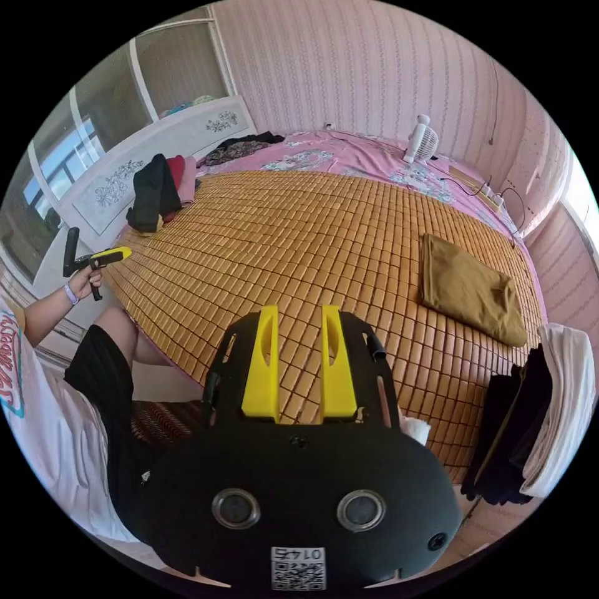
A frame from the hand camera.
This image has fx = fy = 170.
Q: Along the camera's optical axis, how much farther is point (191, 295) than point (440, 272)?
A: 6.2 cm.
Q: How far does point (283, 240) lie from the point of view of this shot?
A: 39.2 cm.
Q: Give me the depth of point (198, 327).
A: 31.0 cm.
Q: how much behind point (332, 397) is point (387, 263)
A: 27.1 cm.
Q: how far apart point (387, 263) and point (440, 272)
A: 11.8 cm.
